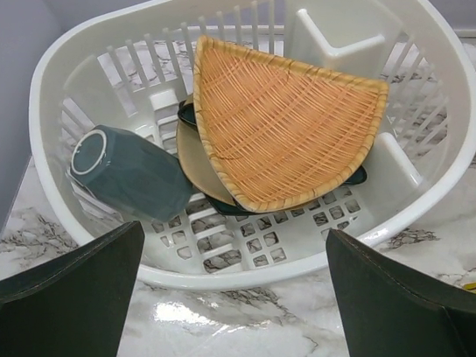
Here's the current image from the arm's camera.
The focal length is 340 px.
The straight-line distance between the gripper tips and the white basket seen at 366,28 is 0.378 meters.
